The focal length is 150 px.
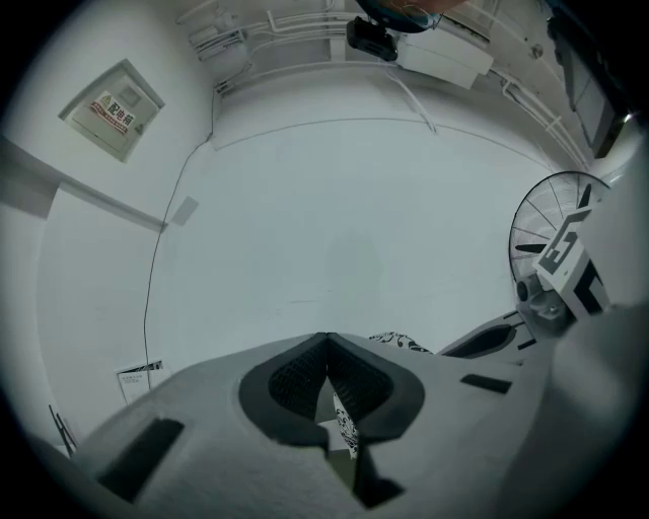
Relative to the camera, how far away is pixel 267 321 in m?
0.65

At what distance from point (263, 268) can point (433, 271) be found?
82.0cm

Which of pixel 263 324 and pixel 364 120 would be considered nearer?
pixel 263 324

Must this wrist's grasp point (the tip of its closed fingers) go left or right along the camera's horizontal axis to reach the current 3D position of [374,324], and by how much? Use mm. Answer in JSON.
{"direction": "right", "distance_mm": 207}

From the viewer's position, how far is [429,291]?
625mm

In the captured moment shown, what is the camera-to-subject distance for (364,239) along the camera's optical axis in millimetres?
701

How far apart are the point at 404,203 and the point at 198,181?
1352 mm

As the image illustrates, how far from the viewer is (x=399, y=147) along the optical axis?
80.3 cm

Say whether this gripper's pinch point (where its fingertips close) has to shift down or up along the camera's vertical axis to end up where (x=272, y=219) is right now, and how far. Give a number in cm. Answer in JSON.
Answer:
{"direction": "up", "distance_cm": 25.4}

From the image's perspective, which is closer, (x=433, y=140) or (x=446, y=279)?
(x=446, y=279)

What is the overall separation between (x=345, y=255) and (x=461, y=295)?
629 mm

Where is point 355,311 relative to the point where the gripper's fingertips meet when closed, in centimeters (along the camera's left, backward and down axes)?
(-12.3, -52.6, 17.9)

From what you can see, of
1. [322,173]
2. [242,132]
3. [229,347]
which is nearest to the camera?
[229,347]

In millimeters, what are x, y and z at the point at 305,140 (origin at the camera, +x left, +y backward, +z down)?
(127, -857, -777)

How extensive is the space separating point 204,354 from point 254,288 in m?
0.49

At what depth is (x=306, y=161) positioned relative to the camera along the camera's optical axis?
818mm

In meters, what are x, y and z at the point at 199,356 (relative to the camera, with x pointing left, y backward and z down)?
(0.686, -0.608, 0.537)

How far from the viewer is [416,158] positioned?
2.556 feet

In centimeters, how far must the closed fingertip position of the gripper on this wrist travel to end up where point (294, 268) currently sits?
60.4

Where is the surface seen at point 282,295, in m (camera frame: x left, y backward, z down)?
(0.194, -0.672, 0.171)

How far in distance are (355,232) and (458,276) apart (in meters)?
0.58

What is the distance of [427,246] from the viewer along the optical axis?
2.199 feet

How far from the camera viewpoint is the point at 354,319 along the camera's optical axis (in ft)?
2.06

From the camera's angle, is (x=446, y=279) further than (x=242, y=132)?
No

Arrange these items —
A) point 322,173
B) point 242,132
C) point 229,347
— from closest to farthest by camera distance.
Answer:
1. point 229,347
2. point 322,173
3. point 242,132

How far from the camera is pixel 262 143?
88.8 cm

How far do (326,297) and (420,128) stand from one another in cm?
137.8
